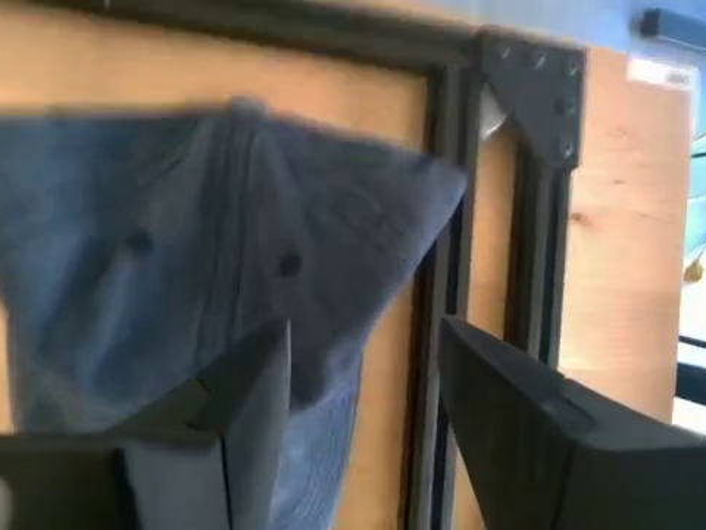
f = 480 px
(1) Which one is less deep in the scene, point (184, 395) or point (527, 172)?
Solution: point (184, 395)
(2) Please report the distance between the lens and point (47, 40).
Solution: 19.8 centimeters
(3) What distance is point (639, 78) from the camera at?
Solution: 29.5 centimeters
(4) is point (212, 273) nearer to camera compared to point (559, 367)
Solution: yes
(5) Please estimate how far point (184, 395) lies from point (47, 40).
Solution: 20.5 centimeters
